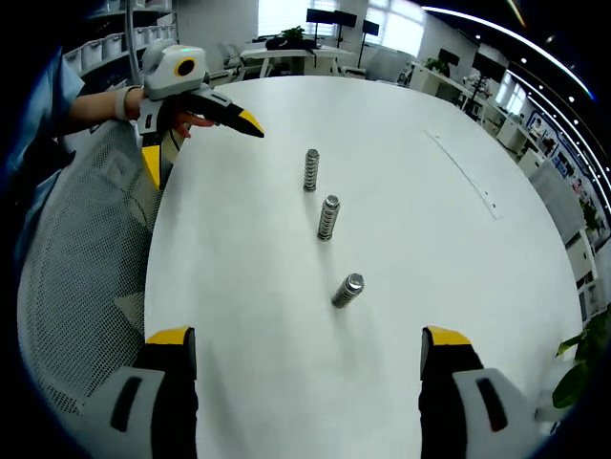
Where along the depth axis is the round metal pin heads at (331, 201), counting from the camera (millimeters)?
About 175 mm.
Need depth of the spot at (202, 123) from the camera. (in millimeters)
About 227 mm.
Say whether the spot at (189, 221) sits closer to the lens than the spot at (361, 102) does.
Yes.
Which sits in front relative to the camera, the spot at (292, 208) or the spot at (456, 120)?
The spot at (292, 208).
